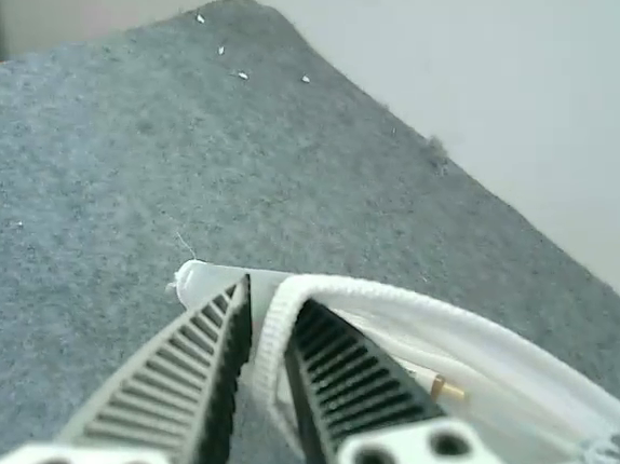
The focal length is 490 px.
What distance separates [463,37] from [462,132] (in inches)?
3.17

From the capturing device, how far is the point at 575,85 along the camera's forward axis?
379mm

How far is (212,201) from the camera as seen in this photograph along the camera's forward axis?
1.151 feet

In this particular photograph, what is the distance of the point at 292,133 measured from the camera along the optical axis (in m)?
0.413

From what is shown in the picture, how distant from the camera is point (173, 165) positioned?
1.182 ft

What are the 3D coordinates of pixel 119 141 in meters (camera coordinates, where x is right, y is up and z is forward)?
(-0.140, 0.066, 0.360)

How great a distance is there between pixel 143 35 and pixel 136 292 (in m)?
0.255

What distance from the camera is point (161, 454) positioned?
78 millimetres

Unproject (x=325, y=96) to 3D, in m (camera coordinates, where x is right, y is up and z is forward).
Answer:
(0.015, 0.126, 0.454)

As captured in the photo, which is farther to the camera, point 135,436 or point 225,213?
point 225,213

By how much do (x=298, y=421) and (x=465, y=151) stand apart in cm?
39.7

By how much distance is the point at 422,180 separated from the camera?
16.72 inches

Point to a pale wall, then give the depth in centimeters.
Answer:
(484,92), 42.4 centimeters

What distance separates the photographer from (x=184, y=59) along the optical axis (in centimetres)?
43.0

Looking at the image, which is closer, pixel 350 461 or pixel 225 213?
pixel 350 461

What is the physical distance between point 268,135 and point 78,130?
0.467 ft

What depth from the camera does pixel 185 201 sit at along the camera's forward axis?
0.345 metres

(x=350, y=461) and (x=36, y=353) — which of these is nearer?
(x=350, y=461)
